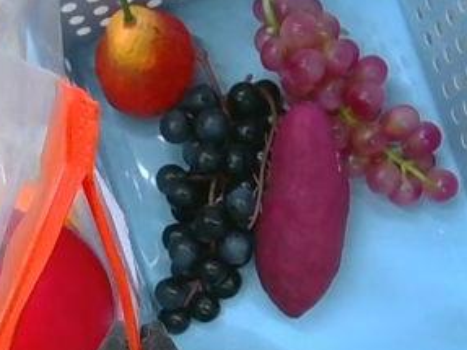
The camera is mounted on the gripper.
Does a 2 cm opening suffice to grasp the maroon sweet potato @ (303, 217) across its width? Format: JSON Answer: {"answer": false}
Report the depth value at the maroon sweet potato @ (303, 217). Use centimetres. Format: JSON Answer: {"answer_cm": 32.5}
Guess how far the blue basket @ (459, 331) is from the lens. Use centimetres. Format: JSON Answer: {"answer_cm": 36.3}
